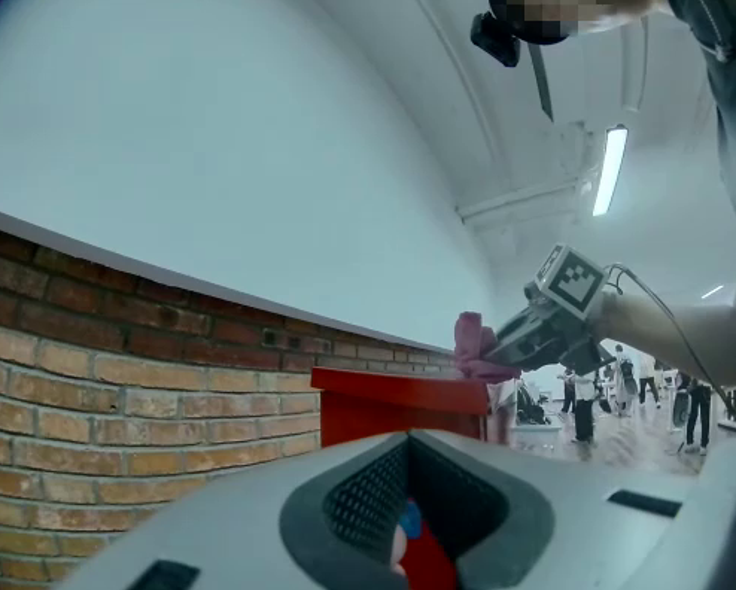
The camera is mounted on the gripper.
**Which is the far one, the cloth near (471, 347) or the spot at pixel (522, 182)?
A. the spot at pixel (522, 182)
B. the cloth near (471, 347)**
A

**Is the box near (401, 404) in excess of 30 cm from the lens?
A. Yes
B. No**
B

**depth from camera for the spot at pixel (568, 233)
A. 460.0 cm
B. 231.1 cm**
B

**Give me the depth of the spot at pixel (262, 306).
A. 26.1 cm
B. 51.5 cm
C. 101.4 cm**
B

**the depth at the spot at pixel (313, 224)?
A. 62.1 cm
B. 33.6 cm**
A

